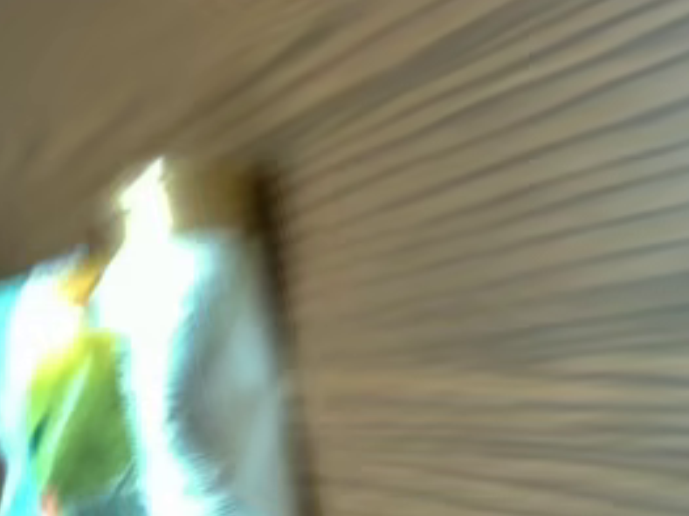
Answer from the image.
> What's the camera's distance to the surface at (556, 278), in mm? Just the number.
247
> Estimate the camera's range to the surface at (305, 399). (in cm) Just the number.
31.3
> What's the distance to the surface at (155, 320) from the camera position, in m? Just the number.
0.289
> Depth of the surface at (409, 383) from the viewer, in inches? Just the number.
11.1
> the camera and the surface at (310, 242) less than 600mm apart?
Yes
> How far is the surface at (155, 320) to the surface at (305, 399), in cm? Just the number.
6.3
